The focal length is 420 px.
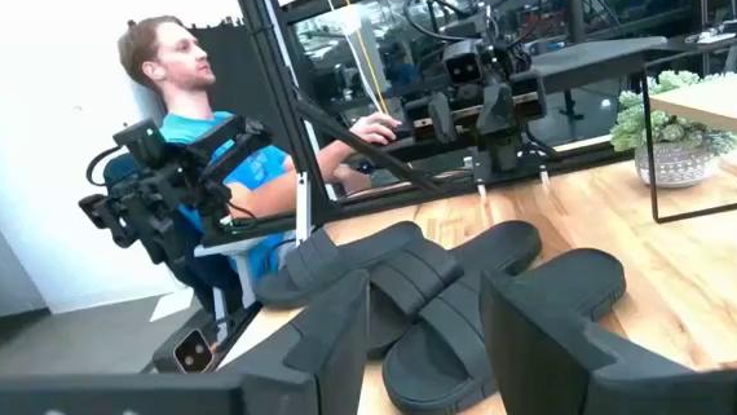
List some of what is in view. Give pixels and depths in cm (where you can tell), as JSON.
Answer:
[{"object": "table", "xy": [731, 285], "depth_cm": 34.3}, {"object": "seated person", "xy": [195, 97]}]

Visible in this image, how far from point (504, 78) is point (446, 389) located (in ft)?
1.31

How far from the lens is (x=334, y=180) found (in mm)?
866

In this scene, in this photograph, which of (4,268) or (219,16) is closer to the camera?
(219,16)

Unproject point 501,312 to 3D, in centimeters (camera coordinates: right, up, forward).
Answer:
(2.8, -2.2, 8.7)

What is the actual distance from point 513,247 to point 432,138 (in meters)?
0.21

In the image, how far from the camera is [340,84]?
11.918 ft

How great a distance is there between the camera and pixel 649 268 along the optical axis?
39.7 cm

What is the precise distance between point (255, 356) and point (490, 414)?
284 millimetres

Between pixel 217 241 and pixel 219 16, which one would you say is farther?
pixel 219 16

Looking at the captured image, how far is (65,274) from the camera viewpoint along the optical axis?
2.99 meters

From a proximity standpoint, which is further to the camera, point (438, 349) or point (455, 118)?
point (455, 118)

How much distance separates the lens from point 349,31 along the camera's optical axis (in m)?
3.47

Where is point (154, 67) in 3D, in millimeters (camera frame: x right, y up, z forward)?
(-522, 341, 1056)

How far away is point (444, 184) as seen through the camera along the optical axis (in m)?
0.77

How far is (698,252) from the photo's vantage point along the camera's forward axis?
0.40 meters

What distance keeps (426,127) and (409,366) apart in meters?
0.35

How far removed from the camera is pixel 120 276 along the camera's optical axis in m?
2.99
